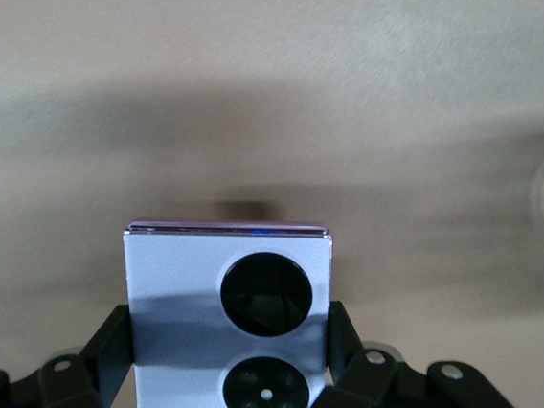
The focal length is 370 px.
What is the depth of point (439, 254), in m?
0.184
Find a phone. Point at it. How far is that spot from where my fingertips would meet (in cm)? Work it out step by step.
Where the fingertips would meet: pixel (229, 314), depth ≈ 16.4 cm
Phone: pixel (229, 295), depth ≈ 12.9 cm
Forward = object depth - fingertip depth = 12.9 - 16.4 = -3.5 cm
Right of the fingertips ≈ 0.2 cm
Down from the fingertips ≈ -2.0 cm
Straight-line distance = √(forward² + right² + down²) = √((-3.5)² + 0.2² + (-2.0)²) = 4.0 cm
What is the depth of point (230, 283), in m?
0.128
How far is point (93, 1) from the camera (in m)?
0.163
